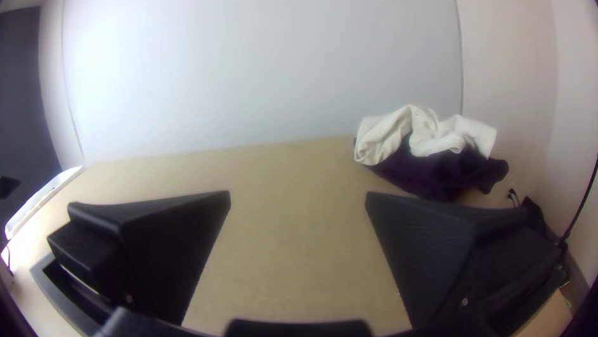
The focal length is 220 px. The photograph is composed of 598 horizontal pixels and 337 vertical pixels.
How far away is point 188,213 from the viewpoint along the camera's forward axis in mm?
71

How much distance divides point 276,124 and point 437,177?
50.9 centimetres

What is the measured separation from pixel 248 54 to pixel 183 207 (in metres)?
0.610

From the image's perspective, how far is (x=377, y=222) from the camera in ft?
0.319

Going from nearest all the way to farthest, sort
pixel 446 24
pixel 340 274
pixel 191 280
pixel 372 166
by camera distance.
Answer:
pixel 191 280, pixel 340 274, pixel 372 166, pixel 446 24

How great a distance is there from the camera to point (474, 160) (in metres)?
0.231

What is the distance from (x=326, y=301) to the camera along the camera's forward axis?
18.4cm

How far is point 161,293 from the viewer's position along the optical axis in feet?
0.174

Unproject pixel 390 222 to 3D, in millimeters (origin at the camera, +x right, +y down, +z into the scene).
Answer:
(38, 24, 85)

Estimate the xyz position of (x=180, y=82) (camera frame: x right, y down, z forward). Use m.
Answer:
(-0.392, -0.269, 0.598)

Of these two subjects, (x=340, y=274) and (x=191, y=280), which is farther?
(x=340, y=274)

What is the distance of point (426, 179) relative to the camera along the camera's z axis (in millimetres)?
253

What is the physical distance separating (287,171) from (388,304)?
1.017ft

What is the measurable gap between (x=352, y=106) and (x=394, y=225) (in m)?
0.600

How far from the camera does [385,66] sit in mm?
569

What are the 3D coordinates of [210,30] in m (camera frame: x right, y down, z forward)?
(-0.271, -0.407, 0.523)

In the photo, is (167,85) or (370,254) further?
(167,85)

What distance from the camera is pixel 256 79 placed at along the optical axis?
1.953ft

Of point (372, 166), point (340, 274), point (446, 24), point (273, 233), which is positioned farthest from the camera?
point (446, 24)

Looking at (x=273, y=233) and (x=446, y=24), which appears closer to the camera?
(x=273, y=233)

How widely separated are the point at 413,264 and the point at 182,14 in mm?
788

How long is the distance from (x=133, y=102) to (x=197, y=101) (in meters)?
0.305

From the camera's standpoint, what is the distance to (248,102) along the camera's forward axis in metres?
0.629
